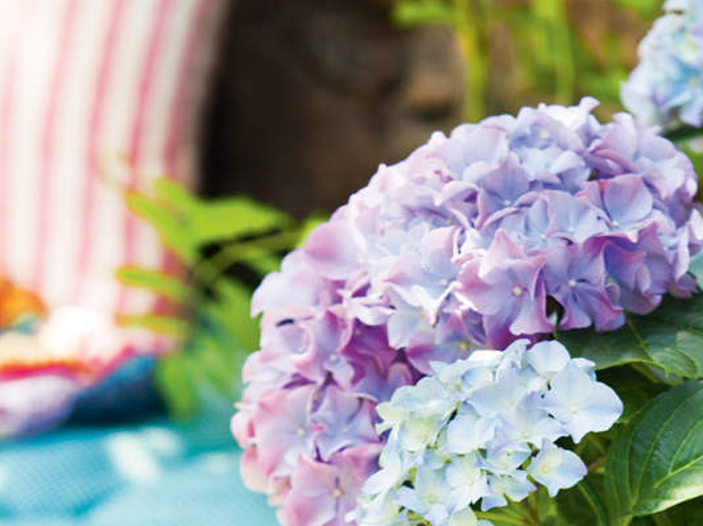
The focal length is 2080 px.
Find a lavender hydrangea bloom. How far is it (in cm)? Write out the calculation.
Pixel: (451, 290)
Edge pixels: (242, 444), (657, 136)
Apparent size = sqrt((657 - 242)^2 + (444 - 136)^2) = 517 px
Real size ≈ 16.5 cm
Depth = focal length * real size / apparent size = 2080 * 16.5 / 517 = 66.4 cm
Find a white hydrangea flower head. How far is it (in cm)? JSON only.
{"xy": [472, 463], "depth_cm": 61.3}
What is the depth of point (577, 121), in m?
0.686
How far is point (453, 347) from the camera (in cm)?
65.7
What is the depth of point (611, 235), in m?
0.652
